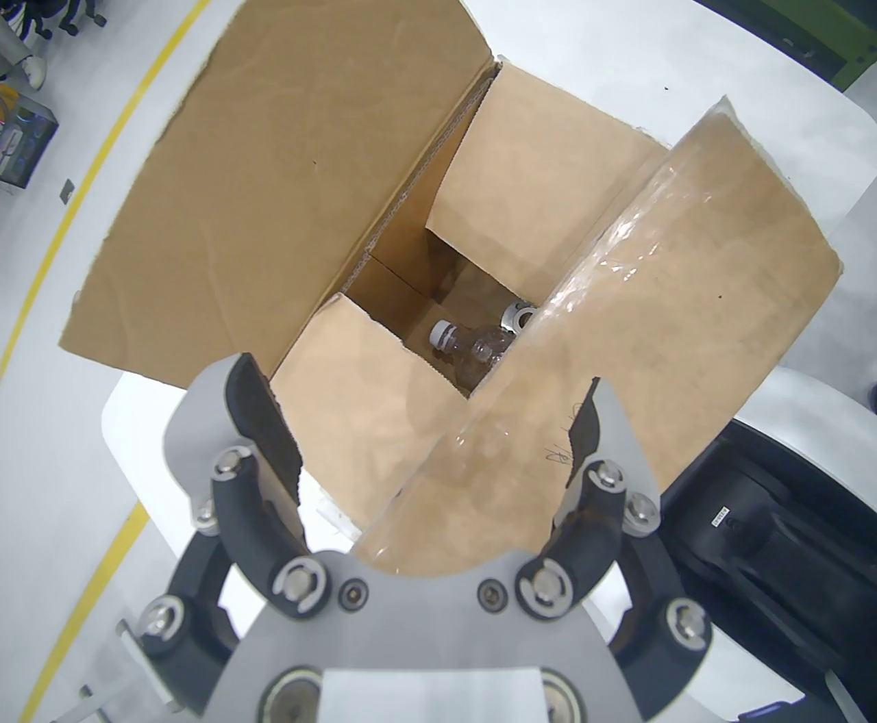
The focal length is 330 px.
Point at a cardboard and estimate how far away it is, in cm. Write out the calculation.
Pixel: (693, 294)
Edges: (532, 320), (695, 455)
Size in the image = sqrt((695 - 532)^2 + (455 - 320)^2) = 212 px
Physical size ≈ 10.7 cm
Depth = focal length * physical size / size in the image = 330 * 10.7 / 212 = 16.7 cm
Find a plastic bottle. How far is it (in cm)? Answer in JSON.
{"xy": [476, 350], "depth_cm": 32.8}
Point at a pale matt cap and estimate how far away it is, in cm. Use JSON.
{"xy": [442, 327], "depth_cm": 35.0}
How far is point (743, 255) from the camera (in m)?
0.153
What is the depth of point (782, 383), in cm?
51.9
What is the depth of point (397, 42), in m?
0.179
